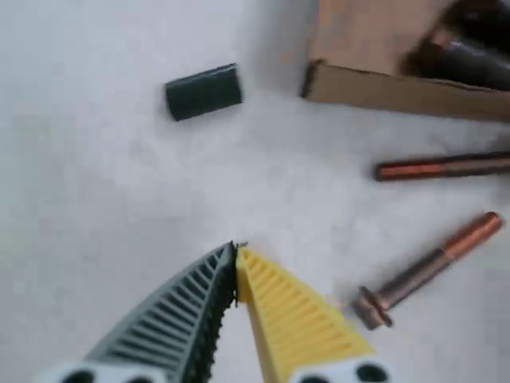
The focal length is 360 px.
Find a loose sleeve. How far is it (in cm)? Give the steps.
Location: (203, 92)
Edges: (165, 104), (239, 82)
Size in the image = √((239 − 165)² + (104 − 82)²) = 77 px
Real size ≈ 3.3 cm
Distance from the camera = focal length × real size / size in the image = 360 × 3.3 / 77 = 15.4 cm
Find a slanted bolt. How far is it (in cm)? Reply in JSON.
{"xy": [429, 268], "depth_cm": 15.3}
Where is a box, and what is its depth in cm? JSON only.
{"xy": [382, 86], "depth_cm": 14.3}
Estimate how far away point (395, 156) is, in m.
0.165
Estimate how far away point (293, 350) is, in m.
0.086
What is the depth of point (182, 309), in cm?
9.6
